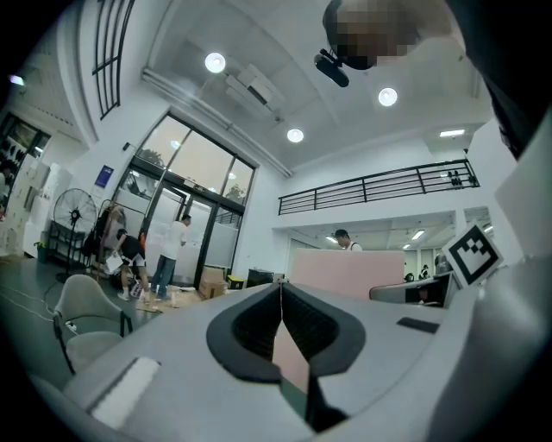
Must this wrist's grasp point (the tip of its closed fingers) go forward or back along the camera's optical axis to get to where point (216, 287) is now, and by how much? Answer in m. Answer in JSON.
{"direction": "forward", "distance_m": 2.288}

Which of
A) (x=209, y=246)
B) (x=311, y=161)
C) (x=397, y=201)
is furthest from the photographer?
(x=311, y=161)

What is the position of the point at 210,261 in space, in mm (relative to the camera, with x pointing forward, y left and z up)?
(3117, 1780, -1094)

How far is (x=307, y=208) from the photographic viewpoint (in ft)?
13.068

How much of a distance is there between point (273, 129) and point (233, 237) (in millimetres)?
4040

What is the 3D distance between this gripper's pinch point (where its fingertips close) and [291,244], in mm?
5227

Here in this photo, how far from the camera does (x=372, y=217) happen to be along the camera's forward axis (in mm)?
2537

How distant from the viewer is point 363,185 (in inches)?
116.07

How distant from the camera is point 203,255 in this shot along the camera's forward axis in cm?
296.5

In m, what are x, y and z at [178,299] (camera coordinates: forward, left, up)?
(1.927, 1.907, -1.539)

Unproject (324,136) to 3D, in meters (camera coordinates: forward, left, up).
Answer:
(4.006, -1.664, 2.936)

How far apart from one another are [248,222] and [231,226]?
20.83 inches

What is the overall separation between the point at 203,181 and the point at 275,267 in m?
3.591

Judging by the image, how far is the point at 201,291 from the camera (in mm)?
2504

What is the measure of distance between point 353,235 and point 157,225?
5772mm

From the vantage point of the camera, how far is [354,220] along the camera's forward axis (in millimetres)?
2783

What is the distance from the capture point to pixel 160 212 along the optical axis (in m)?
2.365

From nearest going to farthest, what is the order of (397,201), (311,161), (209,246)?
(397,201), (209,246), (311,161)

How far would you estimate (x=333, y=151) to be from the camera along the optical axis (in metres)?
3.901

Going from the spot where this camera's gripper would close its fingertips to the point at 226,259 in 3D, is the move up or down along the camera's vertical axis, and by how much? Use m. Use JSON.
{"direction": "down", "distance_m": 1.076}

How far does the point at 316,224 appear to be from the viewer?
11.301 ft

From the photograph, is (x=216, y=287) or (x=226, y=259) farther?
(x=226, y=259)

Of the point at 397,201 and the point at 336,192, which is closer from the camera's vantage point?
the point at 397,201

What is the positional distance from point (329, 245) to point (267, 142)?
18.970 feet

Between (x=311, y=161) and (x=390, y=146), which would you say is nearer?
(x=390, y=146)

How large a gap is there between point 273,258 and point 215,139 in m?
4.341

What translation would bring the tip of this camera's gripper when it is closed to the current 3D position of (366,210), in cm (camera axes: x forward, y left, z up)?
(257.3, -204.7, 27.4)
